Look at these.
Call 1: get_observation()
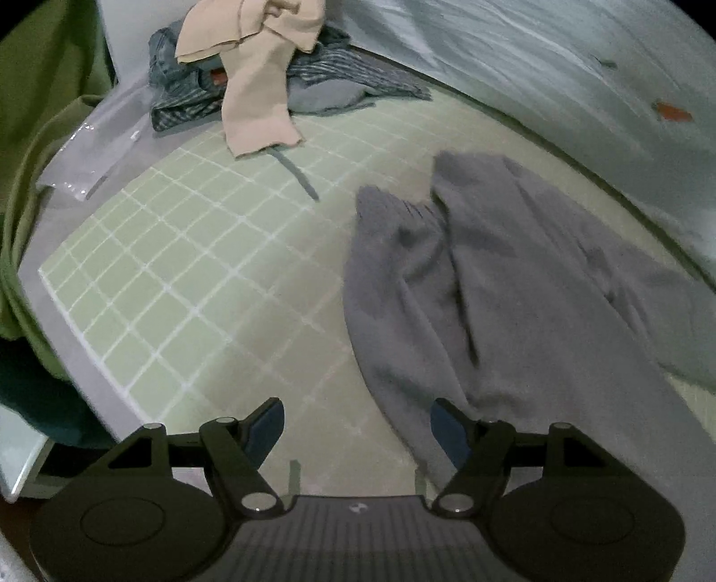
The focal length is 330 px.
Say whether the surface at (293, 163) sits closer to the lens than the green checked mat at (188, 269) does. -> No.
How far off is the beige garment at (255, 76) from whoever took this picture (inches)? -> 12.4 inches.
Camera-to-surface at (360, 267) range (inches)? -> 10.3 inches.
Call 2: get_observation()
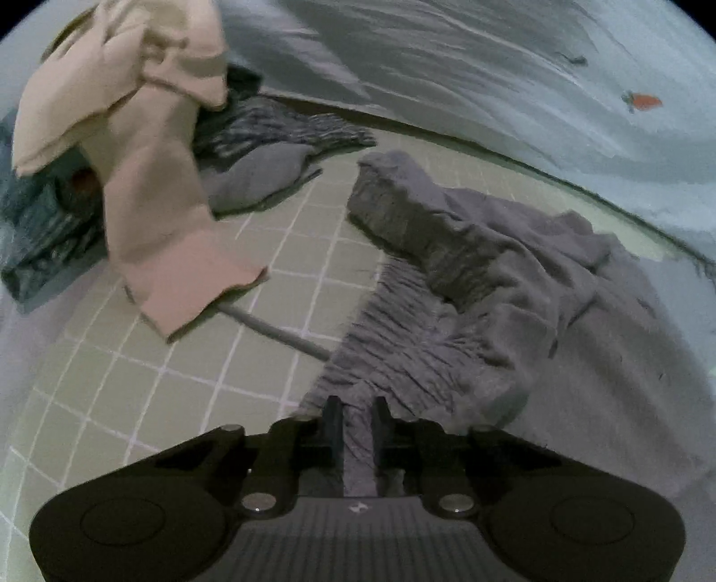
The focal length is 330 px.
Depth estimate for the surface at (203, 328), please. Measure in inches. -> 7.4 inches.
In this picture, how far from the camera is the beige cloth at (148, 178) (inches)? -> 7.1 inches.
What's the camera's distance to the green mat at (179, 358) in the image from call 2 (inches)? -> 6.8 inches.
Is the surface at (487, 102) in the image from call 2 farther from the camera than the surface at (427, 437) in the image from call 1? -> Yes.
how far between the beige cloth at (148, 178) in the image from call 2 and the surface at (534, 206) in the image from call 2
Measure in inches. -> 16.0 inches.
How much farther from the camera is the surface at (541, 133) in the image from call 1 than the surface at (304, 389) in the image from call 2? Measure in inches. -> 10.6 inches.
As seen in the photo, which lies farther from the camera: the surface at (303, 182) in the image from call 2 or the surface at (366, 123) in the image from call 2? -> The surface at (366, 123) in the image from call 2.
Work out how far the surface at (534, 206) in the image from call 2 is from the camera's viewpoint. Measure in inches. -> 14.0 inches.
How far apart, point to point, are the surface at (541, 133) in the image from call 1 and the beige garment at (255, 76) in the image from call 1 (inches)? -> 18.1 inches.
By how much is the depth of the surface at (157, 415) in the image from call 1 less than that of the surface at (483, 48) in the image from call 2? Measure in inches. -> 3.8 inches.
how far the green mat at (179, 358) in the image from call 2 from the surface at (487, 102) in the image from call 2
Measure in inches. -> 18.1 inches.
